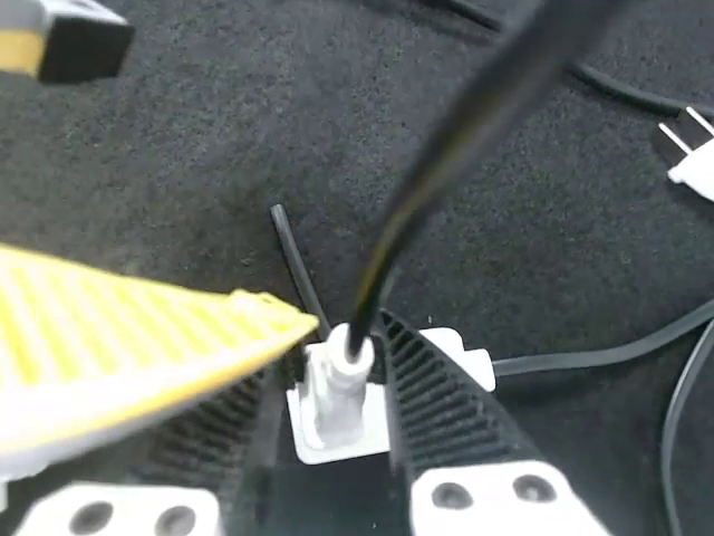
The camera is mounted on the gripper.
Please compute the straight-line distance between the point at (x=610, y=130) and the white plug @ (x=330, y=396). I need it in m. Tell me briefly.
Answer: Around 0.137 m, point to point.
Please compute the straight-line distance between the point at (x=225, y=407) and the point at (x=181, y=342). I need it in m. Tell me briefly.
Answer: Around 0.036 m, point to point.
Please compute the straight-line distance between the point at (x=70, y=199) and the point at (x=278, y=409). I need it in m. Tell me briefly.
Answer: Around 0.110 m, point to point.
